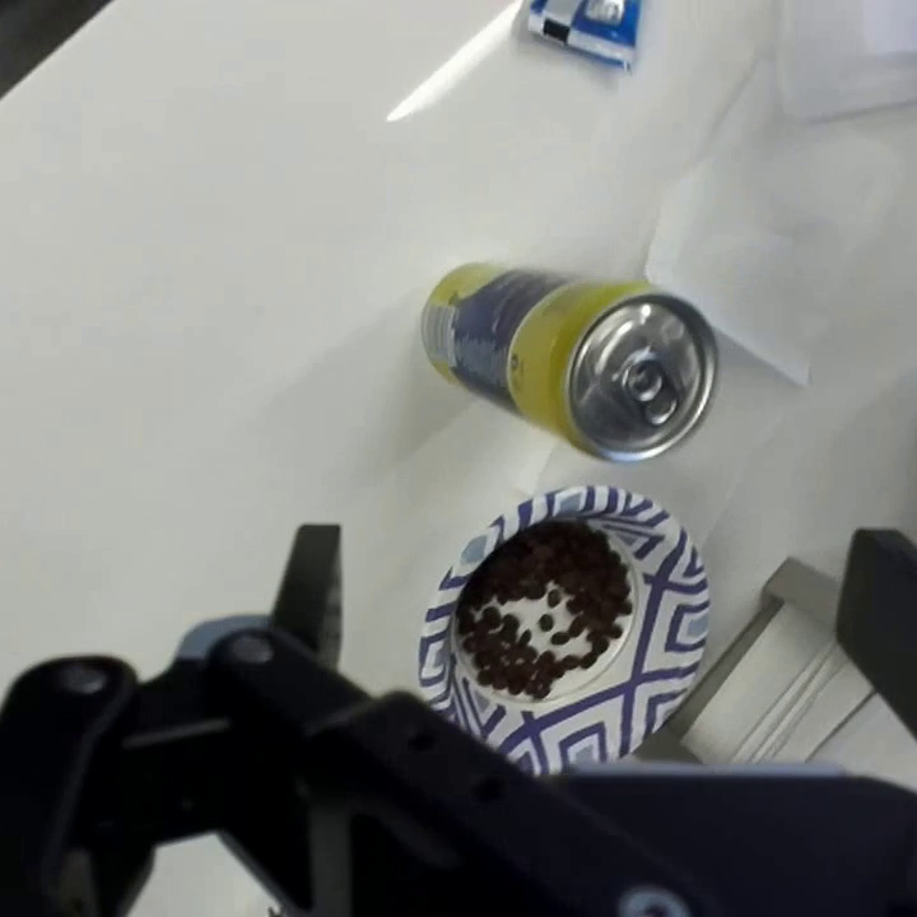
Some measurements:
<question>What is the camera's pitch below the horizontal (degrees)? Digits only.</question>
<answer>65</answer>
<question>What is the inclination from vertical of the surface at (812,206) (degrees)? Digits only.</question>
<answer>90</answer>
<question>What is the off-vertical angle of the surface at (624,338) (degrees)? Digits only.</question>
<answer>84</answer>
